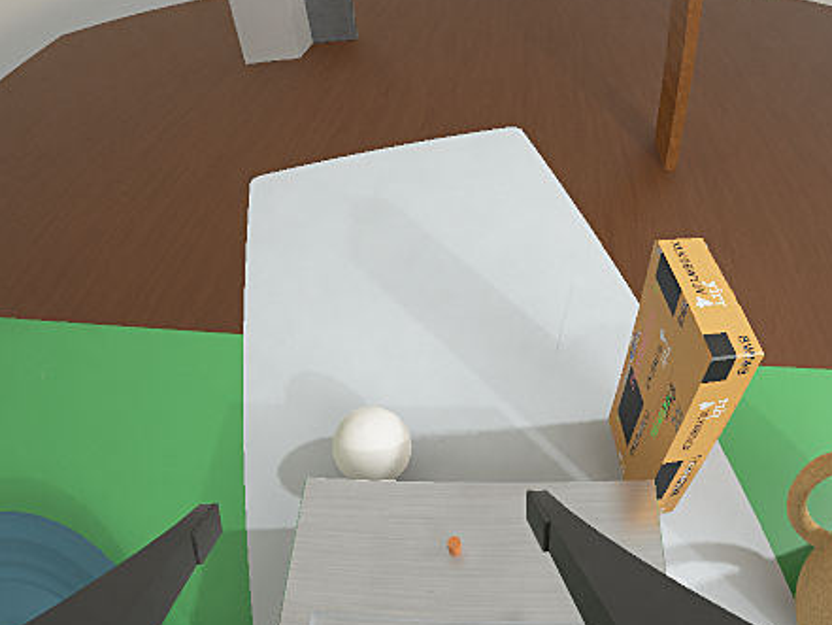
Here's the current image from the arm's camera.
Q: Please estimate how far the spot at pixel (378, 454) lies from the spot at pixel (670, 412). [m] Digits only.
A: 0.133
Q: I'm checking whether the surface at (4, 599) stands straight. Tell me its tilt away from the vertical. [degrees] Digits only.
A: 90
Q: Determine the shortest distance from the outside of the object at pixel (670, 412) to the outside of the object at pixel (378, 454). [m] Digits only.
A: 0.107
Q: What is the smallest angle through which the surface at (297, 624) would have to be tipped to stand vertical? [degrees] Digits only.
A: 90
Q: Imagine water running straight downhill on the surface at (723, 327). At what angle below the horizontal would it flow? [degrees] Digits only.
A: 0
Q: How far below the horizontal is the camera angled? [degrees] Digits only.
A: 46
